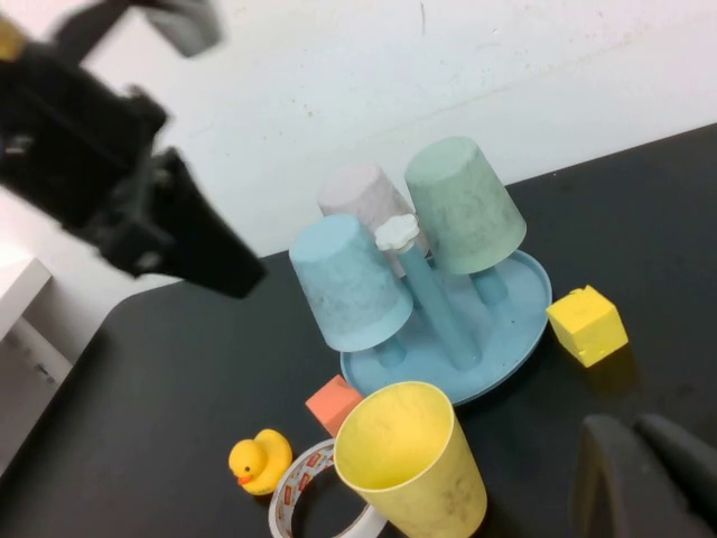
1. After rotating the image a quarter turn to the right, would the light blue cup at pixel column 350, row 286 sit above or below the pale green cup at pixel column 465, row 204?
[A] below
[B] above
B
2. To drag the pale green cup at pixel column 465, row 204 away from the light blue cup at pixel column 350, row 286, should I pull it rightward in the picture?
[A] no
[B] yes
B
